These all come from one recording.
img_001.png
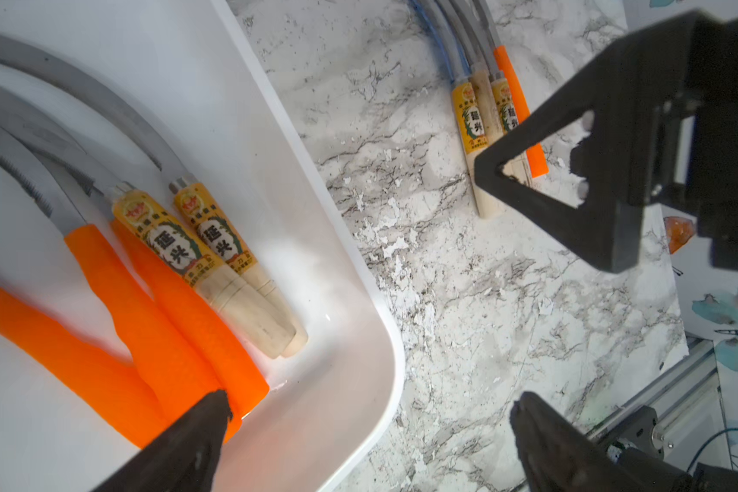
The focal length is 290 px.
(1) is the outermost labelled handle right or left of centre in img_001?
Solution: Left
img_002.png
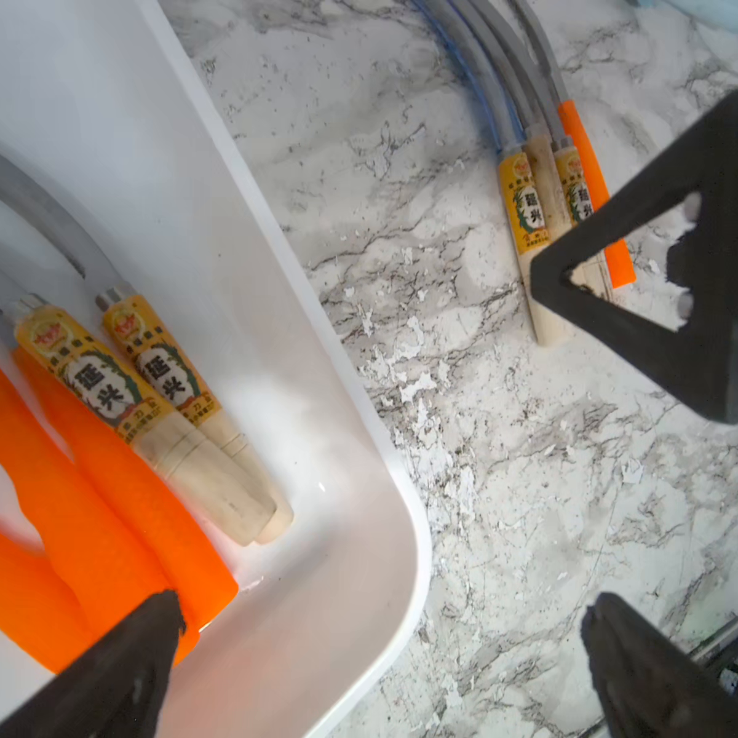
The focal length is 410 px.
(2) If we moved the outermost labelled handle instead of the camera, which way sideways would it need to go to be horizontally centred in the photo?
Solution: Right
